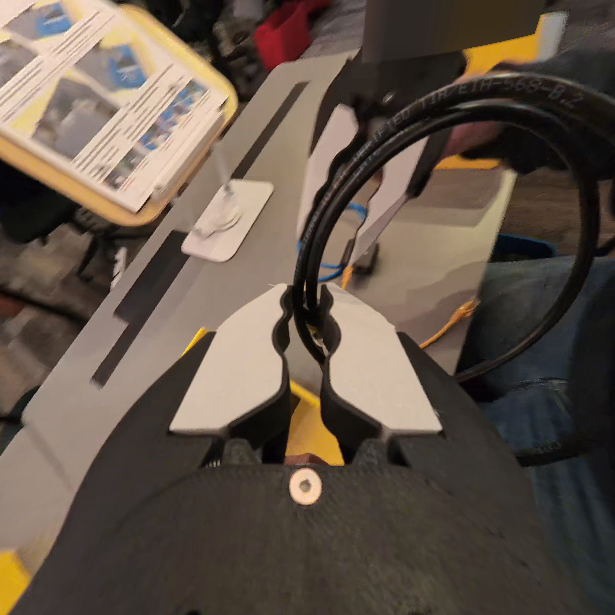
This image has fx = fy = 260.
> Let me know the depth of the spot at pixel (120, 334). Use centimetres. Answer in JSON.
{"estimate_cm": 56.8}
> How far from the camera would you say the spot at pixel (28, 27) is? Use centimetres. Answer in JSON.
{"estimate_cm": 39.9}
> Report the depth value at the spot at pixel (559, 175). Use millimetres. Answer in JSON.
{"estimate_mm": 1132}
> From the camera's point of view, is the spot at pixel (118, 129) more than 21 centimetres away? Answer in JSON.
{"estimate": true}
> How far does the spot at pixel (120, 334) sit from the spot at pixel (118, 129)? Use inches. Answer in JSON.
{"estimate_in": 15.5}
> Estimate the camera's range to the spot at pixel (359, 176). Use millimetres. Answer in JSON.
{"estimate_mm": 99}
